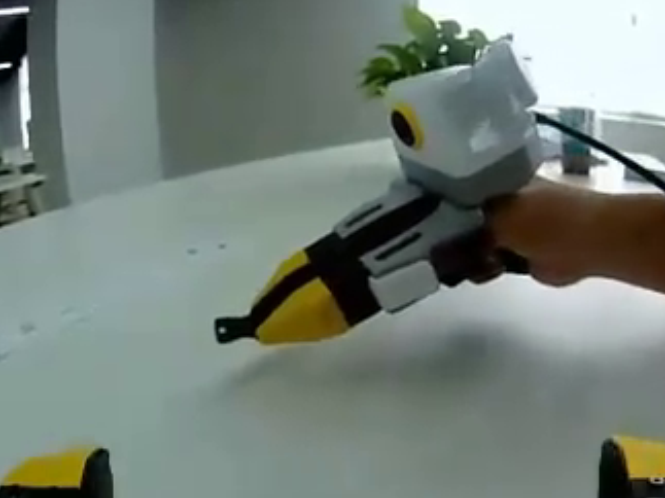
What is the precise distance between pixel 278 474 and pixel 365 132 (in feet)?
8.50

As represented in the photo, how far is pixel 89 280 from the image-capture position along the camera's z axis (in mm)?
391

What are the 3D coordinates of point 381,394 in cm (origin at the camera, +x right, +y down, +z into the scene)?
(2.6, 7.7, 22.1)

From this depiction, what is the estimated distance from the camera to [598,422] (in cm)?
17.5

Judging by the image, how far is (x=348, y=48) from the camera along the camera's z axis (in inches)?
98.65

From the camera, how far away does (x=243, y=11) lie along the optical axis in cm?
280.0

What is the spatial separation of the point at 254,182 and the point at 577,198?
0.71 meters

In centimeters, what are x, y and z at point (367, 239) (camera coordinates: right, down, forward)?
(2.0, -0.5, 25.2)

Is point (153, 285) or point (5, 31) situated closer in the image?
point (153, 285)

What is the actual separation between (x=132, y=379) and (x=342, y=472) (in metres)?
0.14

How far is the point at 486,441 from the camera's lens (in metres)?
0.18

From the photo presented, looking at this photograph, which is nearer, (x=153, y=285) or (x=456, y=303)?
(x=456, y=303)

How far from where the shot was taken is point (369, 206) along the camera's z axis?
0.875 feet

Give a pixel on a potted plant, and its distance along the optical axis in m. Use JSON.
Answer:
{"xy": [425, 48], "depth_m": 0.862}

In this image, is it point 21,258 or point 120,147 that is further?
point 120,147

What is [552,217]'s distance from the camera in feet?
0.71

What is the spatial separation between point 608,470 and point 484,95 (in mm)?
172

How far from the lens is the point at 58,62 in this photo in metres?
2.17
